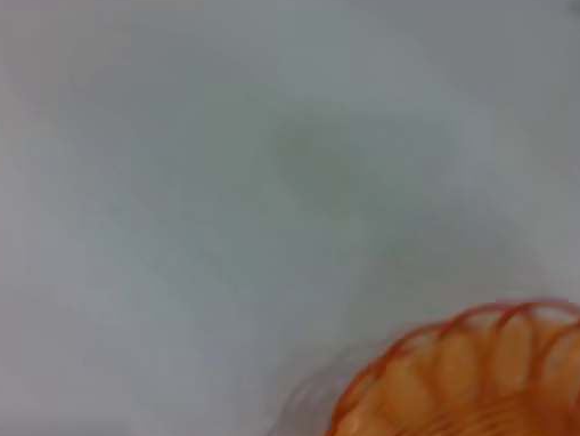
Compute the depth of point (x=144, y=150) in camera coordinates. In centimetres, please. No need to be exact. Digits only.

35

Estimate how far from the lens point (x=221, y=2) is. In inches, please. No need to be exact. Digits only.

16

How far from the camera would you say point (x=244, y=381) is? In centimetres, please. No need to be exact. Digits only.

31

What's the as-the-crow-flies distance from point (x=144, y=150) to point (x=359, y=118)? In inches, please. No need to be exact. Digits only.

5

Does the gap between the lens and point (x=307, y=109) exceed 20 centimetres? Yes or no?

Yes

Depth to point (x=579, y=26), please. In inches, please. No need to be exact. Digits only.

18

